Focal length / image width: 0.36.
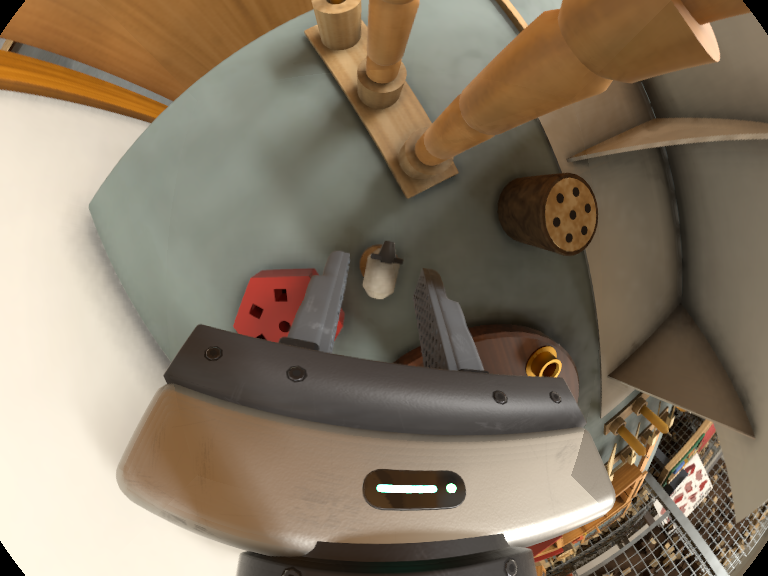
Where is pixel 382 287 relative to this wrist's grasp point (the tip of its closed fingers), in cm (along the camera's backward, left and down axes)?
(-0.3, 0.0, 0.6)

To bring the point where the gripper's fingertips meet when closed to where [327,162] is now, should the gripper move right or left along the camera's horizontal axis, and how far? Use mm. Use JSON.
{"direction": "left", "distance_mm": 37}

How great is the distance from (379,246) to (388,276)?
0.031 meters

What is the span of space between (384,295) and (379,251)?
0.026m

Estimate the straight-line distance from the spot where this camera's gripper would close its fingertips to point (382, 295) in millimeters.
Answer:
13

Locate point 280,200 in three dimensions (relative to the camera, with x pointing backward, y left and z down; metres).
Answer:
(-0.172, 0.070, -0.059)

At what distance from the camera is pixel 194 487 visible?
2.9cm

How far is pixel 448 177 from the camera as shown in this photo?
17.0 cm

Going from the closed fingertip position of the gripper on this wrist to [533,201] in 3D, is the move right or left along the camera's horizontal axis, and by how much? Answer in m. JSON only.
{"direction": "right", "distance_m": 0.086}

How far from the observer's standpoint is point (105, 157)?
0.640 feet

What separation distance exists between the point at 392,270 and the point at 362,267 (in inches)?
1.27

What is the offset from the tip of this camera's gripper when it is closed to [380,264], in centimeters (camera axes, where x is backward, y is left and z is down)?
(0.0, 0.1, -0.6)

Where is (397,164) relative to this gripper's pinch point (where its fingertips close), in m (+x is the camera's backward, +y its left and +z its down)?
(-0.013, -0.009, -0.072)

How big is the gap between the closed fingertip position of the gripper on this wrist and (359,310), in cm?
5.4

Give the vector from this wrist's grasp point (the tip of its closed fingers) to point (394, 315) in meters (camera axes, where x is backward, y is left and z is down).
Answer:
(-0.049, -0.008, 0.027)

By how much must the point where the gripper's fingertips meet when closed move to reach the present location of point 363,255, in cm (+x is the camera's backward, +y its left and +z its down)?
(-2.6, 1.3, -1.4)

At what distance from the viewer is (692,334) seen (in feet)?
0.608

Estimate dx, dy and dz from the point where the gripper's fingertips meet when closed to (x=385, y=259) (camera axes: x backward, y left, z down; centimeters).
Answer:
(0.6, -0.1, -0.8)

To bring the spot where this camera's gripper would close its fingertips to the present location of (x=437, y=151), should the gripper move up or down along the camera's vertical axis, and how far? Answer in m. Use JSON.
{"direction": "up", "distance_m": 0.052}

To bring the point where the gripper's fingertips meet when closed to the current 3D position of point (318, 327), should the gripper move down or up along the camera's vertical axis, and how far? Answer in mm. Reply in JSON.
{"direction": "down", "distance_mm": 20}
